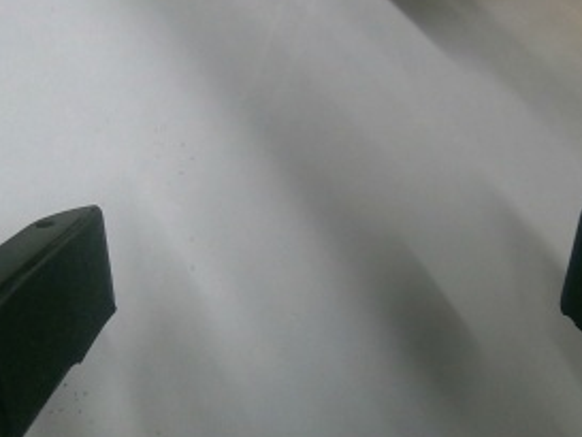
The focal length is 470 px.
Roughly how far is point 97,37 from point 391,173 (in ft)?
0.320

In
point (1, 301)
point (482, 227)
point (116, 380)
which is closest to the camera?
point (1, 301)

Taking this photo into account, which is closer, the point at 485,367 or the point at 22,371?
the point at 22,371

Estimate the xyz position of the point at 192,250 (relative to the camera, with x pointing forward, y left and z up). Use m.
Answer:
(0.117, 0.024, -0.008)

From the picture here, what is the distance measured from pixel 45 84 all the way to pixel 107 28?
26 mm

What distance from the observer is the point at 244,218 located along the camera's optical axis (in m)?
0.121

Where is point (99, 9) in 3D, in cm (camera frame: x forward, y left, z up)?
(14.4, 6.0, 6.6)

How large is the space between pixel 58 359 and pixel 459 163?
0.111 meters

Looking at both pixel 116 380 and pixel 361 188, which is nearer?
pixel 116 380

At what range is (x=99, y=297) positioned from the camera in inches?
3.33

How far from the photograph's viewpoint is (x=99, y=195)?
4.73 inches

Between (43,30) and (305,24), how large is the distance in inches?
3.17

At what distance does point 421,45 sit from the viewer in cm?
14.9

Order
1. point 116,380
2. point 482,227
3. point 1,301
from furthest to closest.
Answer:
point 482,227
point 116,380
point 1,301

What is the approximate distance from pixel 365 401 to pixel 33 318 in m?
0.072

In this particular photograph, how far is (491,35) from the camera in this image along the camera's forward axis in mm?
153

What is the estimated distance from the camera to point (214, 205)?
122 mm

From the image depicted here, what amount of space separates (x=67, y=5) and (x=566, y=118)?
0.160m

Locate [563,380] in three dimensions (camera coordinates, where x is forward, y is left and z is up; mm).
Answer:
(111, -66, -39)

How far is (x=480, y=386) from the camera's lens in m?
0.109

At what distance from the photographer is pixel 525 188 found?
131 mm

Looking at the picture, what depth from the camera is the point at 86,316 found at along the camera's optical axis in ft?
0.264

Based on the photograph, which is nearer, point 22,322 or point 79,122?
point 22,322
